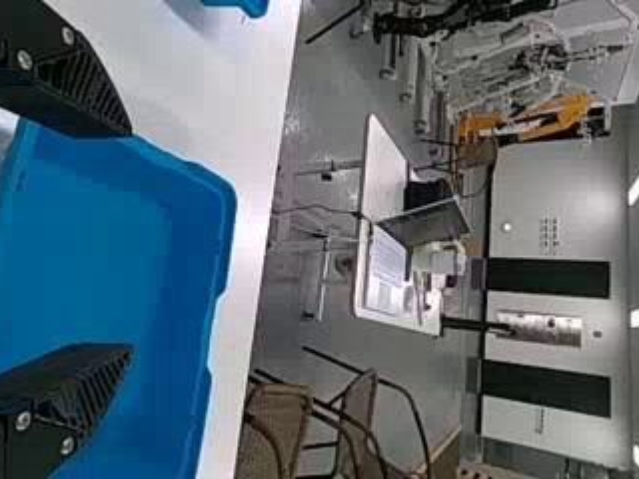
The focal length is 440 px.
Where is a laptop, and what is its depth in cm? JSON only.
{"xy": [432, 224], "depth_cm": 132.0}
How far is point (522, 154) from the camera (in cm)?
881.5
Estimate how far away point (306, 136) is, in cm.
242.1
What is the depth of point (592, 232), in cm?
807.9
